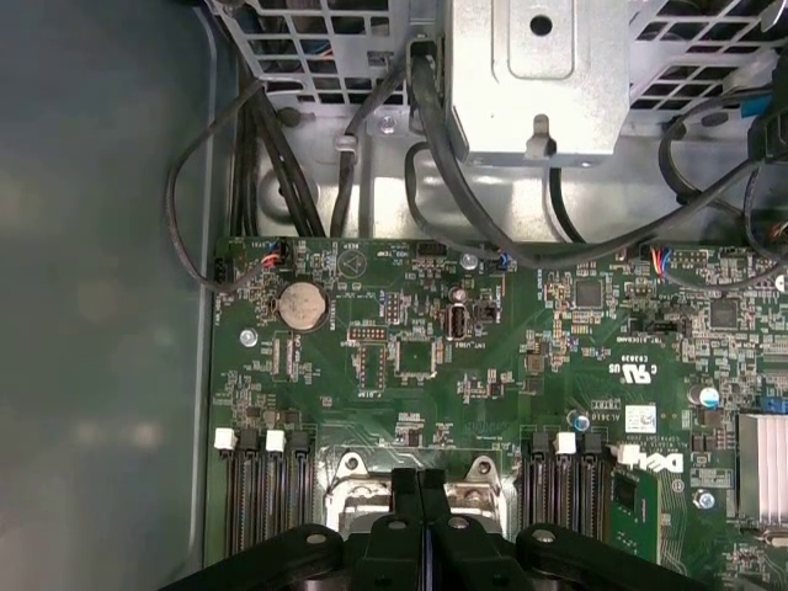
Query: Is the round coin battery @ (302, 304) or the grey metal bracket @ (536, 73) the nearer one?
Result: The grey metal bracket.
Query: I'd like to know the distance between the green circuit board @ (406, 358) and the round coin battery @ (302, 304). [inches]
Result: 2.0 inches.
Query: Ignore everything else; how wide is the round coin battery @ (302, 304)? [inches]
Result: 0.8 inches.
